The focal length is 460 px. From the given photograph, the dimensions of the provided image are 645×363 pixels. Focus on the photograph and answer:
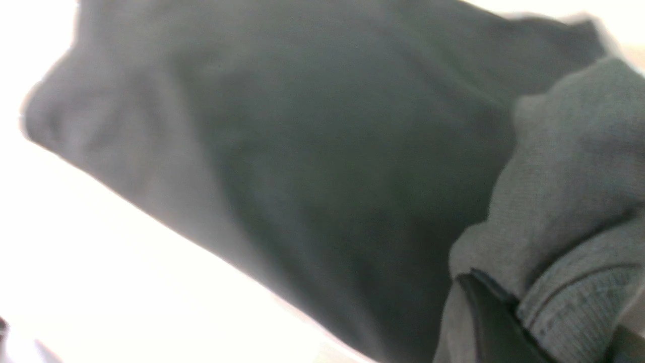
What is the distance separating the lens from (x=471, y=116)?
29.5cm

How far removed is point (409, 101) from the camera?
302 mm

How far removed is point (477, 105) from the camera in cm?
29.6

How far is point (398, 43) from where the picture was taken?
0.316 metres

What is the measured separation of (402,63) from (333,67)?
0.047 meters

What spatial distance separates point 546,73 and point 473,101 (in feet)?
0.161

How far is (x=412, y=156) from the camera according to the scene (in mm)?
291

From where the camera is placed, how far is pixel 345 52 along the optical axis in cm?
31.6

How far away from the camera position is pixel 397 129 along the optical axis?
0.972ft

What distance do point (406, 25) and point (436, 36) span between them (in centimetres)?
2.2

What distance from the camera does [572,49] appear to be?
0.961 ft

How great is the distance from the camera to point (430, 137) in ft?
0.965

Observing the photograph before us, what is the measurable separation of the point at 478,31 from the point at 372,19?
0.241 feet

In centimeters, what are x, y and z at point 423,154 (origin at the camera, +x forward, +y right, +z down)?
(29.1, 5.8, -2.3)

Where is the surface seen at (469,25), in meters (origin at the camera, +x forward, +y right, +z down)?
(0.316, 0.095, -0.113)

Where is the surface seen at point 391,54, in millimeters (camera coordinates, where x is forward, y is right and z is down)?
(314, 41, -93)
